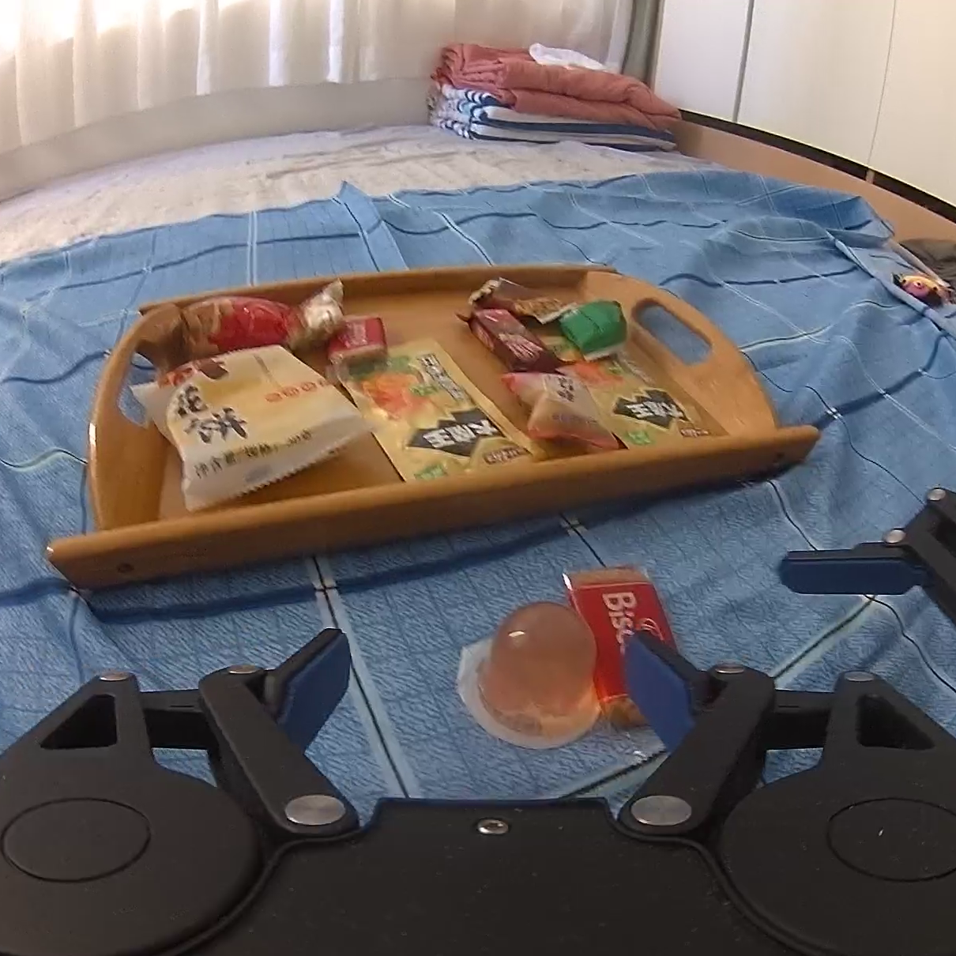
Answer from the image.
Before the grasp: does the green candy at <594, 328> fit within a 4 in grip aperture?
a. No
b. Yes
b. Yes
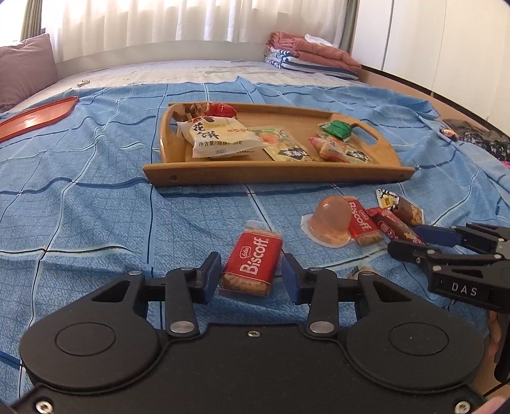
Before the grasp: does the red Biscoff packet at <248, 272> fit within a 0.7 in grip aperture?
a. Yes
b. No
b. No
